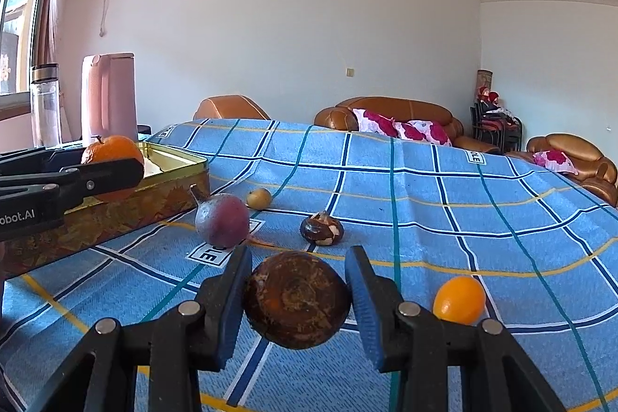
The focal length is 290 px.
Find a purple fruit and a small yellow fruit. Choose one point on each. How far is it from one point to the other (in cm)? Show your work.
Purple fruit: at (222, 220), depth ≈ 23.3 cm
Small yellow fruit: at (259, 197), depth ≈ 32.6 cm
Difference across the image ≈ 2.4 cm
Depth difference = 32.6 - 23.3 = 9.3 cm
Distance = √(difference across the image² + depth difference²) = √(2.4² + 9.3²) = 9.6 cm
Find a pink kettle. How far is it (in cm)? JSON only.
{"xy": [108, 100], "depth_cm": 46.7}
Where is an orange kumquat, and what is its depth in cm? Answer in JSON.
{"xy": [459, 299], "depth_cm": 14.8}
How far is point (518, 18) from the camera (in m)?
2.807
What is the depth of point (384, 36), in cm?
293.9
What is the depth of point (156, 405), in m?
0.040
